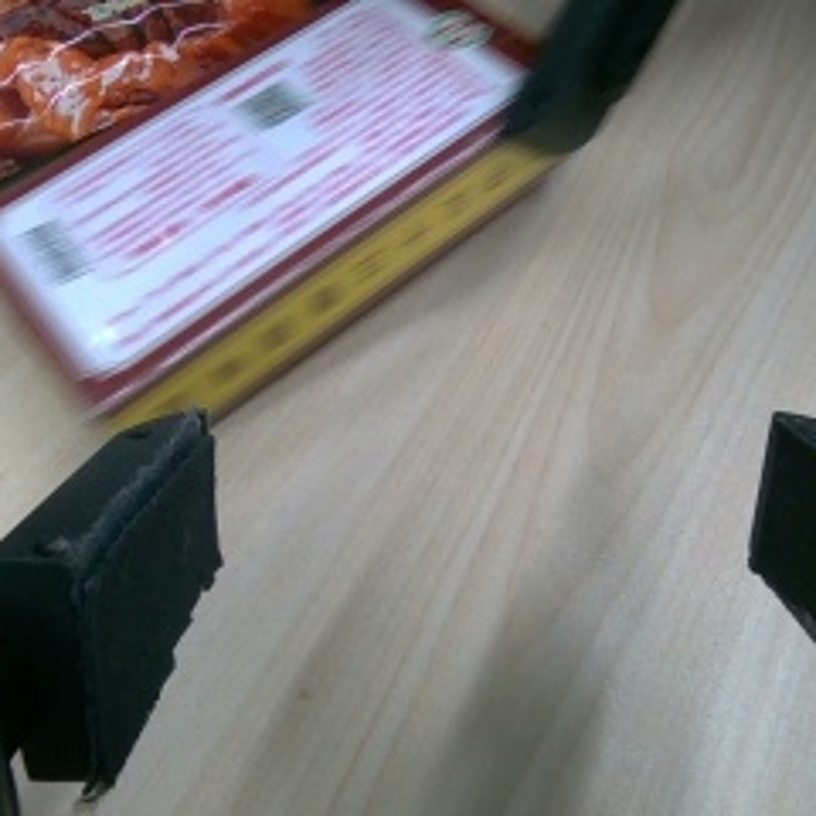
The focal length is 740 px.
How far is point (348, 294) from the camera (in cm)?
15.2
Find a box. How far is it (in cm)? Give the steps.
Pixel: (232, 222)
Edge pixels: (49, 345), (526, 44)
Apparent size = sqrt((526 - 49)^2 + (345 - 44)^2) = 564 px
True size ≈ 12.1 cm
Depth = focal length * true size / apparent size = 740 * 12.1 / 564 = 15.9 cm
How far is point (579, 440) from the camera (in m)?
0.153
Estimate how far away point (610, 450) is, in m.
0.153
